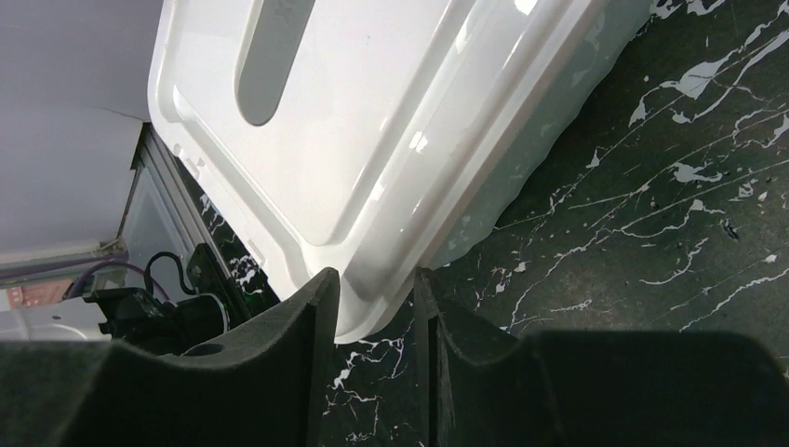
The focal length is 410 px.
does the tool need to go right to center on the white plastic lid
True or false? False.
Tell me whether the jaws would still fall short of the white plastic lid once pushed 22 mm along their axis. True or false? True.
